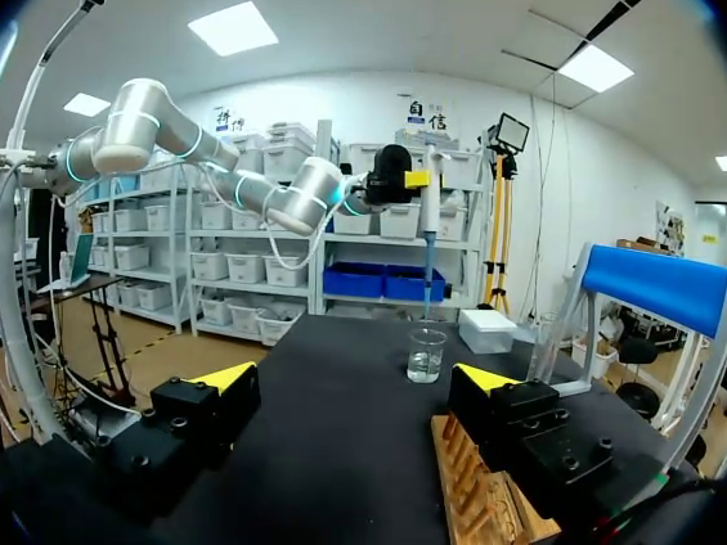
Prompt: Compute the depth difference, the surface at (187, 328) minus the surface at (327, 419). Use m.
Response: About 1.9 m.

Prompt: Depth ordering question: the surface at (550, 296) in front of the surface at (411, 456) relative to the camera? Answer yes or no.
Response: No.

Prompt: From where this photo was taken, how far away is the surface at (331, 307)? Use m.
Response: About 2.2 m.

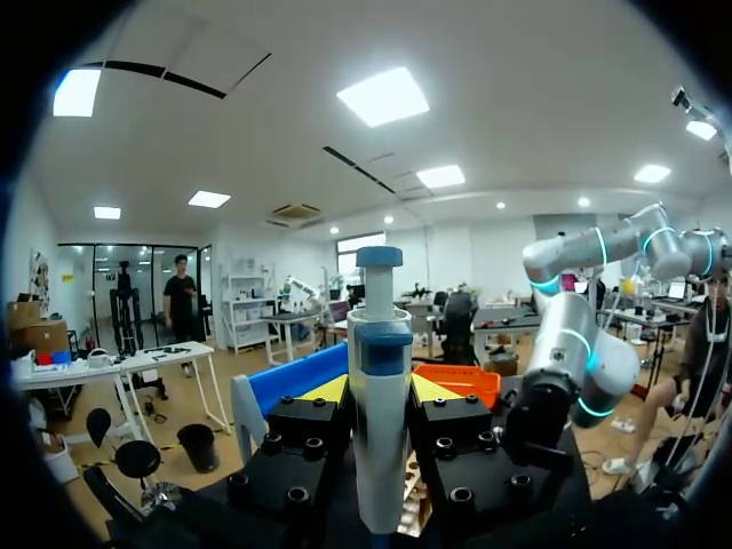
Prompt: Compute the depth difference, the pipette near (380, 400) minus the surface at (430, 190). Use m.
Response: About -3.6 m.

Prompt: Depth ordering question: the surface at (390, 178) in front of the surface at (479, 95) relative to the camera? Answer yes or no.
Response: No.

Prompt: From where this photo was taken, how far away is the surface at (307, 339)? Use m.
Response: About 5.0 m.

